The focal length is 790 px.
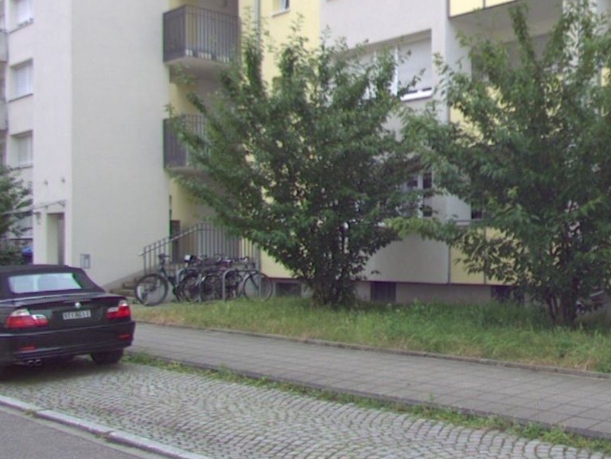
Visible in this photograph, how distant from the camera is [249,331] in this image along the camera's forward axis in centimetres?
1323

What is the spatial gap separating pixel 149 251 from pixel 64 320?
9740mm

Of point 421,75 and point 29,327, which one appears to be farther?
point 421,75

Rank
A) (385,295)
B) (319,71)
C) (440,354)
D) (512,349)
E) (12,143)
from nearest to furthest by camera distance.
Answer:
1. (512,349)
2. (440,354)
3. (319,71)
4. (385,295)
5. (12,143)

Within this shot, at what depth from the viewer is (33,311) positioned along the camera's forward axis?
33.6 feet

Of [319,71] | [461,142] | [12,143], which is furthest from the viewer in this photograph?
[12,143]

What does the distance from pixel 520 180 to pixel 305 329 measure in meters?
4.38

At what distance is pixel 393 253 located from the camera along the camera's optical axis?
1775 centimetres

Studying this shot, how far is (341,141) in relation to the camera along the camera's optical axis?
529 inches

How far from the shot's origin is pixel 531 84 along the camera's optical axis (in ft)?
31.8

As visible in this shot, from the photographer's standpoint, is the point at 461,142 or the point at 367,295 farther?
the point at 367,295

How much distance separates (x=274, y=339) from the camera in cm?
1252

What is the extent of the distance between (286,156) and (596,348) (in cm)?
726

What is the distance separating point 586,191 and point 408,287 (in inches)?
327

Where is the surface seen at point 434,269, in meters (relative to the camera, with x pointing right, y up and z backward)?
(2.77, -0.83, -16.77)

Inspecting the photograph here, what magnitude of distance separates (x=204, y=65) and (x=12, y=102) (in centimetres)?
1563

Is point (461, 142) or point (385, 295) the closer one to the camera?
point (461, 142)

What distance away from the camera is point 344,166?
47.6ft

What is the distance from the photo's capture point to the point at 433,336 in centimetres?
1043

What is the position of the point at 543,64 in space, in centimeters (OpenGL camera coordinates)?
(294, 199, -946)

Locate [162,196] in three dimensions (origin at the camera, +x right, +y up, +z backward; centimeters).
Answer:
(-367, 86, -2247)

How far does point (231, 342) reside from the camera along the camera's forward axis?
12464 mm

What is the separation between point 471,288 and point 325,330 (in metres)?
5.25
